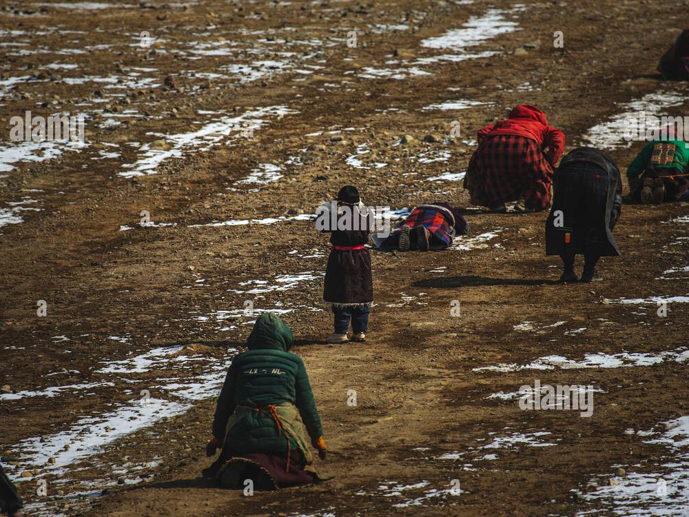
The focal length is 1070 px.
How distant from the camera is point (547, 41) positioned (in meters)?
24.4

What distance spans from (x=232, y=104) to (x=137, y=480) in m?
13.6

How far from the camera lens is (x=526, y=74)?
22.1 meters

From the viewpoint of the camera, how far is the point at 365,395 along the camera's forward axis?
8842mm

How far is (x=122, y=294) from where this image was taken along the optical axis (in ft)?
39.8

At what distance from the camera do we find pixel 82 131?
1866cm

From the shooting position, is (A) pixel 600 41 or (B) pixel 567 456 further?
(A) pixel 600 41

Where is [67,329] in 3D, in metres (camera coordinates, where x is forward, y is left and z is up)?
(11.09, 2.88, -0.74)

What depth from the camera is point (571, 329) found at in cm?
1015

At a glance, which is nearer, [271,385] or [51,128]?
[271,385]

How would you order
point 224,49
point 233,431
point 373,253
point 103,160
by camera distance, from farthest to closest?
point 224,49 → point 103,160 → point 373,253 → point 233,431

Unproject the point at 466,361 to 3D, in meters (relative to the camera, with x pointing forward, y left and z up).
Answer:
(9.56, -1.09, -0.92)

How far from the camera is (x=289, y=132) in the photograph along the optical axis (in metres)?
18.7

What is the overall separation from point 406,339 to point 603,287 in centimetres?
256

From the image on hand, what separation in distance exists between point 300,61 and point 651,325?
1426 centimetres

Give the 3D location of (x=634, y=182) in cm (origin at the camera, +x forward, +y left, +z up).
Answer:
(1463, -399, 105)

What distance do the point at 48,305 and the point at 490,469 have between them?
21.3 ft

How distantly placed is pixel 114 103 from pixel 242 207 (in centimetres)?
588

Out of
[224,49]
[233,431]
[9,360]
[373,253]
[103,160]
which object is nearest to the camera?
[233,431]

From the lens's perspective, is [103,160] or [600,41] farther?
[600,41]

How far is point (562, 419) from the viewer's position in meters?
7.96

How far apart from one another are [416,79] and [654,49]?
5779 millimetres

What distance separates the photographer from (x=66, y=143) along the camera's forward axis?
59.6ft
